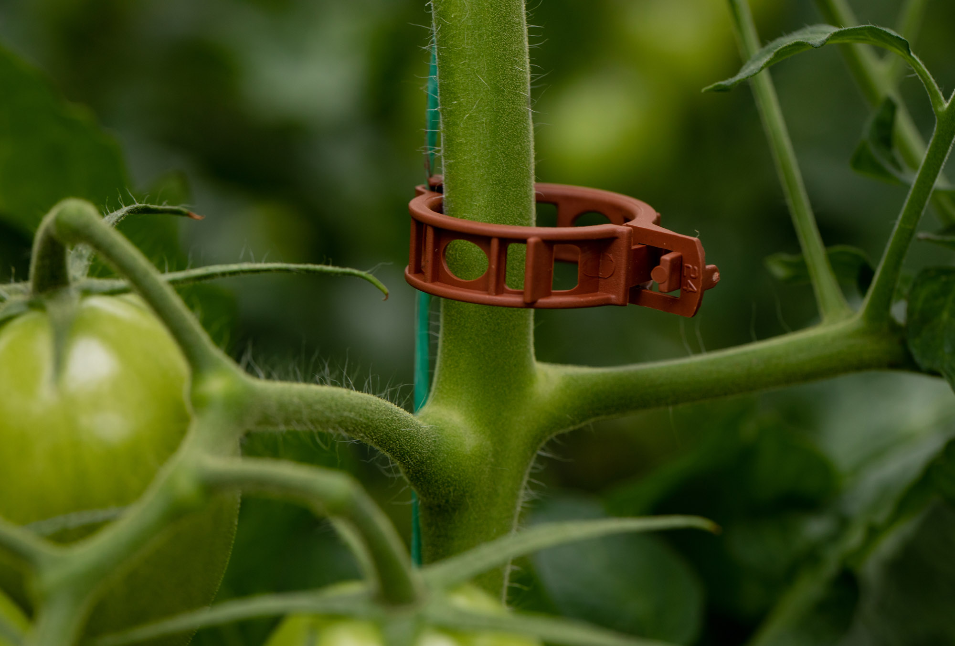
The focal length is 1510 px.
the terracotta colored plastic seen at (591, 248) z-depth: 16.1 centimeters.
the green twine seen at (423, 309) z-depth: 18.4 centimeters.
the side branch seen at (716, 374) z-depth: 17.5 centimeters.
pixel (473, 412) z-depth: 17.2 centimeters.
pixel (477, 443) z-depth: 17.0 centimeters.
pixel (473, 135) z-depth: 16.7 centimeters.
